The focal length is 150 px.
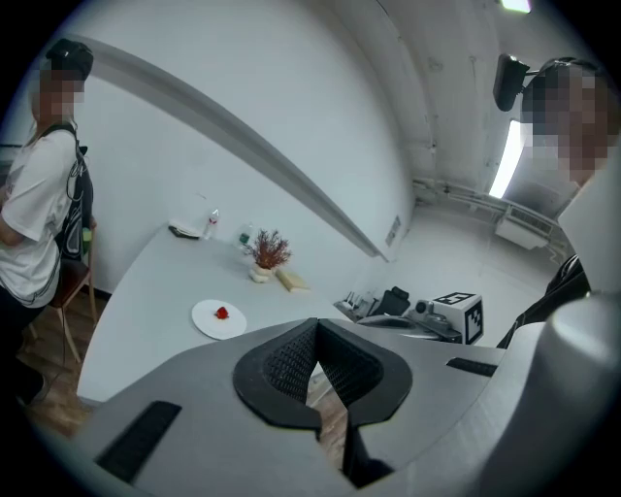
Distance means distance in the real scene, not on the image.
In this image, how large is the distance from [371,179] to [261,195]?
4.077ft

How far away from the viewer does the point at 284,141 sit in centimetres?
82.9

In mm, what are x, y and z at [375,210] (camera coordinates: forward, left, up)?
(1839, -845, 509)

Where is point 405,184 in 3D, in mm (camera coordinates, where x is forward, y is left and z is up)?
(2199, -1612, 1106)

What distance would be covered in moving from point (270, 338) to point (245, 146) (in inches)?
44.24

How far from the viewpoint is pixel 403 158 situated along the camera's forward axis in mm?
1871

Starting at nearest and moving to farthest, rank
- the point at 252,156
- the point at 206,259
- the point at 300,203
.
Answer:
the point at 206,259 < the point at 252,156 < the point at 300,203

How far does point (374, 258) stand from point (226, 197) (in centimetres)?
253.4

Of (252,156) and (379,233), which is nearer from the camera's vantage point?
(252,156)

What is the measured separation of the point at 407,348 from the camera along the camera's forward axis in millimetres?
59

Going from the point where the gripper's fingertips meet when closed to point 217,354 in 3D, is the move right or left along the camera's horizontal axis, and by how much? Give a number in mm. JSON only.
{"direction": "left", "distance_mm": 55}

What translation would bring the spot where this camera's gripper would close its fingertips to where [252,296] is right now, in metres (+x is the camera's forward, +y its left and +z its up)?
(0.443, 0.251, -0.143)

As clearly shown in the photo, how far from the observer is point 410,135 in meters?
1.534

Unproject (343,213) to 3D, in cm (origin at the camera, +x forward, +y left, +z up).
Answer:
(148.6, -31.5, 36.6)

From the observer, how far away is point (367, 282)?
2.821 m

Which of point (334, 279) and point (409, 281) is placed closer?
point (334, 279)

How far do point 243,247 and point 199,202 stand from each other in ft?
1.419

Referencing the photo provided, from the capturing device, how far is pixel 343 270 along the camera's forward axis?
2.159m

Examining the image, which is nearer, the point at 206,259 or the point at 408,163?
the point at 206,259

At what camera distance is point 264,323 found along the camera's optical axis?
1.435ft

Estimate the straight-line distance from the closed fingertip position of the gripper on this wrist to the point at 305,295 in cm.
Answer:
77.8

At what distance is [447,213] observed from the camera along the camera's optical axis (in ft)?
8.028

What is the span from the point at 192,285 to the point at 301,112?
1.184 m

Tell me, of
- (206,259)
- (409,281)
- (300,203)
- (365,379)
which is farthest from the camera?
(409,281)

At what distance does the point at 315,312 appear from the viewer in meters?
0.714

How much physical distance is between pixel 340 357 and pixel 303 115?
124.6 centimetres

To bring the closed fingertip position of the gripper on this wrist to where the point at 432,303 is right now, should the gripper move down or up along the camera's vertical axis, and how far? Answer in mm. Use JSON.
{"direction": "down", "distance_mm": 31}
